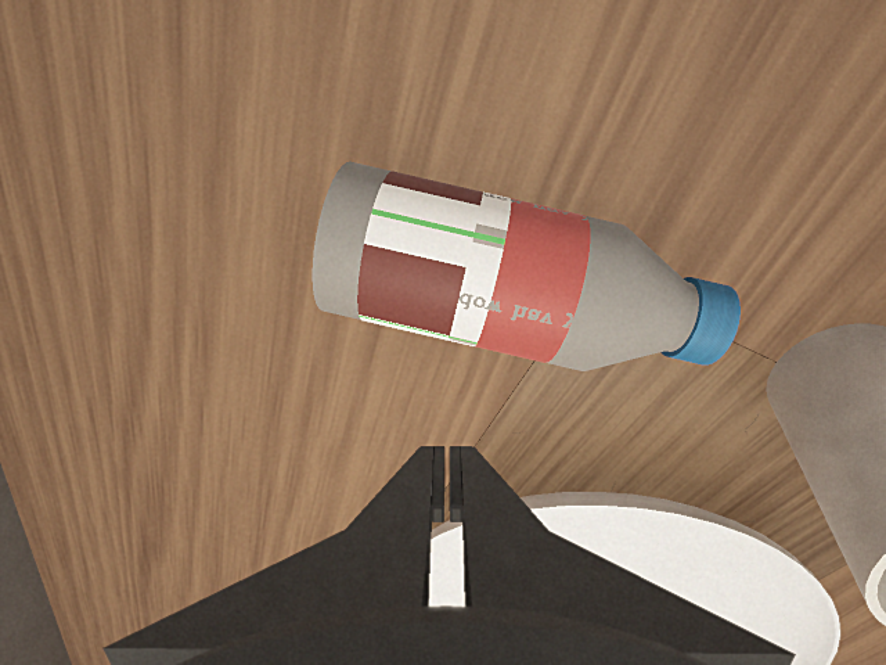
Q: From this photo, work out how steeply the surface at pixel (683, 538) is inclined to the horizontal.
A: 0°
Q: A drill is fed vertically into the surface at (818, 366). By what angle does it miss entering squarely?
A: 83°
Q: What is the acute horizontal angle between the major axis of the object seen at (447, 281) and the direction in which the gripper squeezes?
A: 11°
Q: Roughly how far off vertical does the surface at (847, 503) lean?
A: 8°
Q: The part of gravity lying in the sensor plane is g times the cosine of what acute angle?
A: 58°
